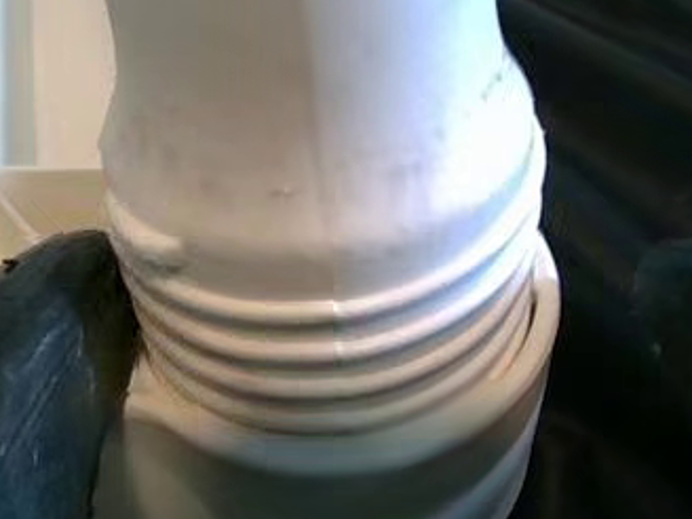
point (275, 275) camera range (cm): 6.8
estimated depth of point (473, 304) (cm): 7.5
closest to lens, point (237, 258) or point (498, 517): point (237, 258)
